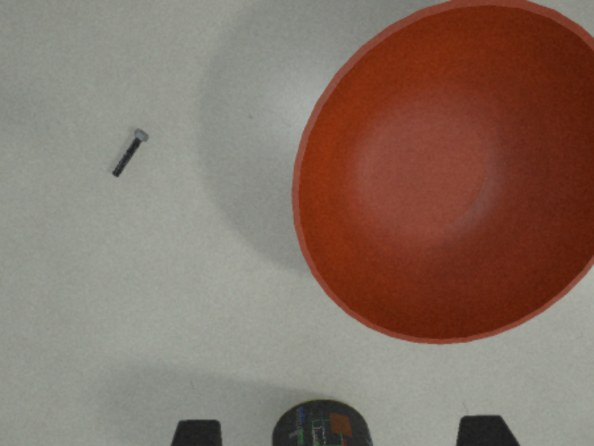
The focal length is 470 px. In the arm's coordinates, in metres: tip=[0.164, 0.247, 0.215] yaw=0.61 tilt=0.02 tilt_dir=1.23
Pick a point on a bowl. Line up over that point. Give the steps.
Bowl: at (463, 170)
Going straight down, the gripper lands at: (308, 259)
Gap right in the picture ~ 0.085 m
Gap up in the picture ~ 0.031 m
Picture right, in the arm's axes = (cos(yaw), sin(yaw)) = (cos(0.61), sin(0.61)) = (0.820, 0.573)
Picture up, in the arm's axes = (-sin(yaw), cos(yaw)) = (-0.573, 0.820)
Move = gap right * picture right + gap up * picture up = 0.085 * (0.820, 0.573) + 0.031 * (-0.573, 0.820) = (0.052, 0.074) m
New position = tip + move = (0.164, 0.247) + (0.052, 0.074) = (0.216, 0.321) m
Length of the move = sqrt(0.052**2 + 0.074**2) = 0.090 m
Lined up before the move (within 0.02 m)? 0.090 >= 0.02, so no
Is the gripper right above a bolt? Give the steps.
Bolt: at (130, 151)
Going straight down, the gripper lands at: (308, 259)
Gap right in the picture ~ -0.089 m
Gap up in the picture ~ 0.042 m
Picture right, in the arm's axes = (cos(yaw), sin(yaw)) = (cos(0.61), sin(0.61)) = (0.820, 0.573)
Picture up, in the arm's axes = (-sin(yaw), cos(yaw)) = (-0.573, 0.820)
Move = gap right * picture right + gap up * picture up = -0.089 * (0.820, 0.573) + 0.042 * (-0.573, 0.820) = (-0.097, -0.017) m
New position = tip + move = (0.164, 0.247) + (-0.097, -0.017) = (0.067, 0.230) m
Length of the move = sqrt((-0.097)**2 + (-0.017)**2) = 0.098 m
Lined up (within 0.02 m)? 0.098 >= 0.02, so no
